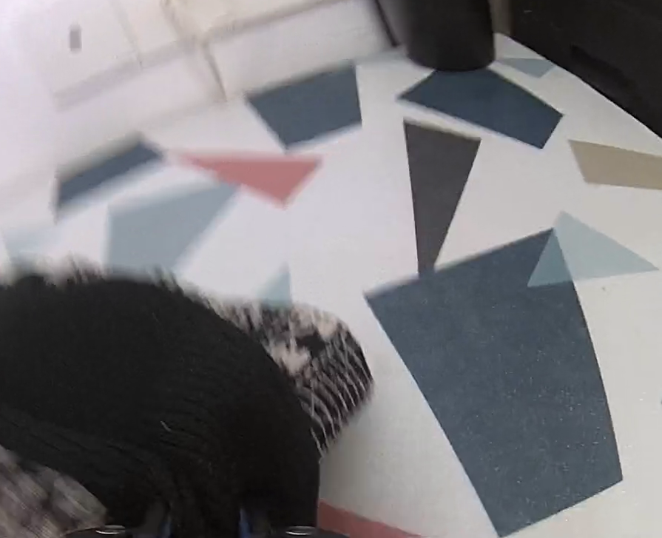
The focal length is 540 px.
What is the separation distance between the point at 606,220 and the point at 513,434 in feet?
0.535

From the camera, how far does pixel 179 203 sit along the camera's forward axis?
1.298ft

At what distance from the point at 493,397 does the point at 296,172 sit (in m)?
0.222

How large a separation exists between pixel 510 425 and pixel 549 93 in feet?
1.039

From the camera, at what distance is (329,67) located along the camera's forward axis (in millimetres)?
496

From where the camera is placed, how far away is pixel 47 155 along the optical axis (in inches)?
17.70

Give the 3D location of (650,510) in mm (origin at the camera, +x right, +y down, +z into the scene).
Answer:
(142, 91, 190)

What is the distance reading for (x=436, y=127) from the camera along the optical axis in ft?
1.347

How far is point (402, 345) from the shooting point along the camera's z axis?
272 mm

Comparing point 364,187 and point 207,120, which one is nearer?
point 364,187

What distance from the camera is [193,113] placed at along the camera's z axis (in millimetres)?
479

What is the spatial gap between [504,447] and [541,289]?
96mm

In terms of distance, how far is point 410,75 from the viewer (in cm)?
48.2

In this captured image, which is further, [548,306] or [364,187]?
[364,187]

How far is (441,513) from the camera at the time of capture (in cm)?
20.7

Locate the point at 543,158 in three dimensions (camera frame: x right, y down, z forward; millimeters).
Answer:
(152, -81, 367)

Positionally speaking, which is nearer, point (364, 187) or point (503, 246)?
point (503, 246)

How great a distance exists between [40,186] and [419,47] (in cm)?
36.9

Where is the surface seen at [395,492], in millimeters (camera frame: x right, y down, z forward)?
(30, 91, 217)

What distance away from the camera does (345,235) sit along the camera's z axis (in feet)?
1.108

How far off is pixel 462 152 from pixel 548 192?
71mm

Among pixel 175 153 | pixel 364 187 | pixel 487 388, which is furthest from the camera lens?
pixel 175 153

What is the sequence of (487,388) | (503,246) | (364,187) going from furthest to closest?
1. (364,187)
2. (503,246)
3. (487,388)
